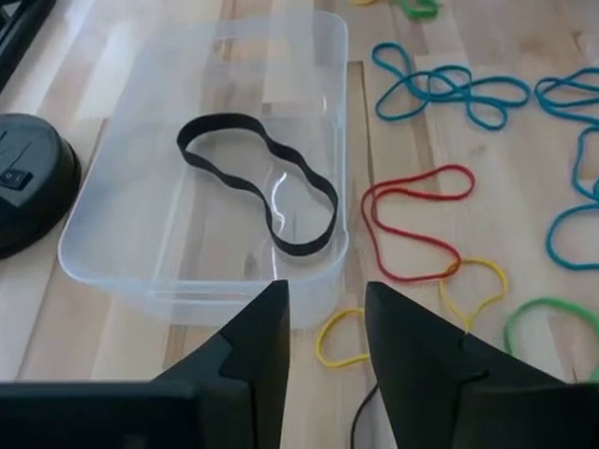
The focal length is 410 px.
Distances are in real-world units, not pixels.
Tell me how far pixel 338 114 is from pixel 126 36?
10.25 inches

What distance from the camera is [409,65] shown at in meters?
0.346

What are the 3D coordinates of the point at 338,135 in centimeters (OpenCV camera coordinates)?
(3.0, -6.9, 31.4)

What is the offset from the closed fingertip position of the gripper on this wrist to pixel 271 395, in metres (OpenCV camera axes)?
(-0.013, 0.010, -0.038)

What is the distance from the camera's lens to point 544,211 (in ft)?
0.850

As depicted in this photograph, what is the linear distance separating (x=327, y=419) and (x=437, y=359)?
166 millimetres

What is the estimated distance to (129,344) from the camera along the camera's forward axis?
244 millimetres

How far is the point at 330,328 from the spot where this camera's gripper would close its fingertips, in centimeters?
13.2

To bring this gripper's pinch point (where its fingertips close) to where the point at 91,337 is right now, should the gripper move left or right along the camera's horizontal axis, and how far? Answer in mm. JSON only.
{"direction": "left", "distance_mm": 139}

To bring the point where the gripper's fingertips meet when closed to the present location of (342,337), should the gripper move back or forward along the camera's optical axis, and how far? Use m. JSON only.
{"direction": "forward", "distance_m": 0.122}

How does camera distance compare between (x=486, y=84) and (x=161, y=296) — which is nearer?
(x=161, y=296)

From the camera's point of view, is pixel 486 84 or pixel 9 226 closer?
pixel 9 226

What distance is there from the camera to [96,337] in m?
0.249

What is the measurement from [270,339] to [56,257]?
27.2 centimetres

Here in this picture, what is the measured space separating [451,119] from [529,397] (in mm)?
297

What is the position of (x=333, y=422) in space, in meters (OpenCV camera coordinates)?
(0.018, 0.103, 0.209)

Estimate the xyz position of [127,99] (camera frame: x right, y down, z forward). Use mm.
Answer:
(-158, -116, 369)

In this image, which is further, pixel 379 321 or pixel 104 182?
pixel 104 182

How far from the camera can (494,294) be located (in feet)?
0.768

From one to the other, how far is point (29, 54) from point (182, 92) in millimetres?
205

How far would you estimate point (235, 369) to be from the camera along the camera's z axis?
2.39 inches

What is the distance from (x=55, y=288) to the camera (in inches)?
10.70

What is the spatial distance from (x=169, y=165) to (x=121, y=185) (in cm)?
4.0

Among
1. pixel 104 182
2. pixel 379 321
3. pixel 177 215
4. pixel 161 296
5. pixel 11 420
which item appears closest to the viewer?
pixel 11 420

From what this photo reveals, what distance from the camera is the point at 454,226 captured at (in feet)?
0.857

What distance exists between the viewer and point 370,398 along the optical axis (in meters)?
0.212

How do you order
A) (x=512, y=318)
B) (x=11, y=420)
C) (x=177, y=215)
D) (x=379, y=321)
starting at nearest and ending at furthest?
(x=11, y=420), (x=379, y=321), (x=512, y=318), (x=177, y=215)
